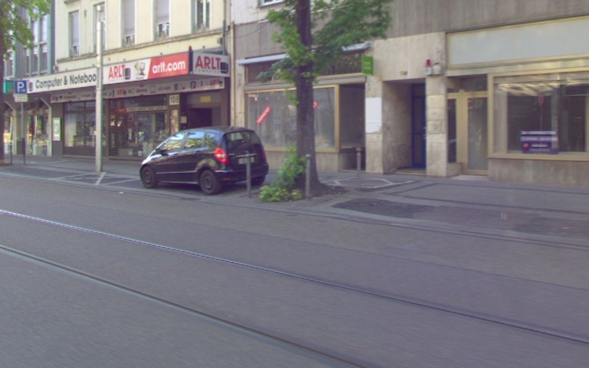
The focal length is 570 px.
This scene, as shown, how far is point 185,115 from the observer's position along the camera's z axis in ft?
74.8

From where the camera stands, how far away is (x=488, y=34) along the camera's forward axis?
13978mm

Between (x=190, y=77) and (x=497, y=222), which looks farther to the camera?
(x=190, y=77)

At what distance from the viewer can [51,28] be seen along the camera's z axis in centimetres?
3013

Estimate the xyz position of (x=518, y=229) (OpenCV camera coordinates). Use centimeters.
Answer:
(354, 69, 918)

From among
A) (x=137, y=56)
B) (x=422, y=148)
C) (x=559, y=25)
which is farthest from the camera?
(x=137, y=56)

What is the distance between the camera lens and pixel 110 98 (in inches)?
1025

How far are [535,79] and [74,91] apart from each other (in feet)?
62.6

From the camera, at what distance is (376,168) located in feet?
53.9

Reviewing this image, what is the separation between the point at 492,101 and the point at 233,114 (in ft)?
31.1

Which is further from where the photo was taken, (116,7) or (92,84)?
(116,7)

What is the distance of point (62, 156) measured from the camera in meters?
29.5

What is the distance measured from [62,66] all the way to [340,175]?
1869cm

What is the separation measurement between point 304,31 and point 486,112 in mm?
7126

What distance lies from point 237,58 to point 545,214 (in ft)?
42.0

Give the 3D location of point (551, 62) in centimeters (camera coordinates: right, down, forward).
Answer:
(591, -270, 1297)

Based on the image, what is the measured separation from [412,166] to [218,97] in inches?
315

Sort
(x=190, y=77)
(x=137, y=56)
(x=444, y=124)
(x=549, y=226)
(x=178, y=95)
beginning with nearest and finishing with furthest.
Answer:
(x=549, y=226)
(x=444, y=124)
(x=190, y=77)
(x=178, y=95)
(x=137, y=56)

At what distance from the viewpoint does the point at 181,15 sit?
22.2 meters

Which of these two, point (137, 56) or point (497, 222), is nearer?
point (497, 222)

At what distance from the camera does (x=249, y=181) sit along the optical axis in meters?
14.1

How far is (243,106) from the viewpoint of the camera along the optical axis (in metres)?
20.1

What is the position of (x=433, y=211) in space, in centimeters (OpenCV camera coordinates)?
(265, 50, 1101)
